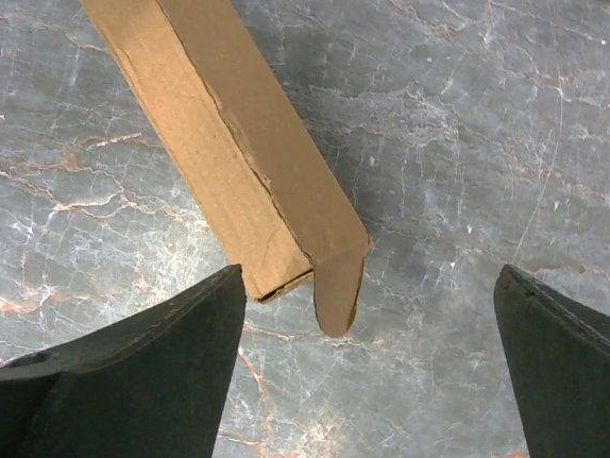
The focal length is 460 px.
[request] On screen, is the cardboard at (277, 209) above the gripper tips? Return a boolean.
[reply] True
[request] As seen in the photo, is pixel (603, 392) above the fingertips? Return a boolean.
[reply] False
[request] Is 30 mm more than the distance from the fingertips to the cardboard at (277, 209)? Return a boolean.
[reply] False
